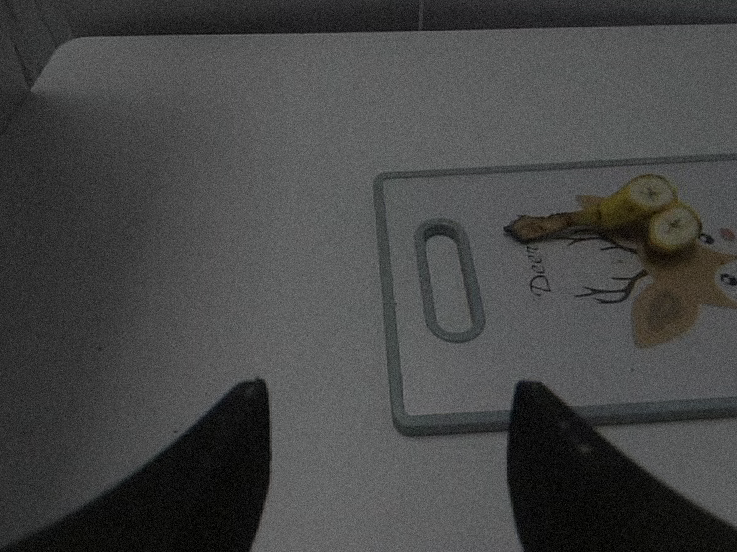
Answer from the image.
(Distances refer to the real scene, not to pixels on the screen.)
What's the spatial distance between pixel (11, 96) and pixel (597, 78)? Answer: About 55.6 cm
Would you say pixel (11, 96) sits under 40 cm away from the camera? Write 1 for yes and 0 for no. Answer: 0
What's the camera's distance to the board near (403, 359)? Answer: About 39.0 cm
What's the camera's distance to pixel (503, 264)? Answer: About 43.7 cm
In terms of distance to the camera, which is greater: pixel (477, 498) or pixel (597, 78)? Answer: Pixel (597, 78)
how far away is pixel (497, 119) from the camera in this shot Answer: About 55.0 cm
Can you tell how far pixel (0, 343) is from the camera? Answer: About 41.4 cm
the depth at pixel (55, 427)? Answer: About 37.5 cm
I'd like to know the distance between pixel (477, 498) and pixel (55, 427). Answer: About 25.5 cm
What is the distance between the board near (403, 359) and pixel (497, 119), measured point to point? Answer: About 27.1 cm
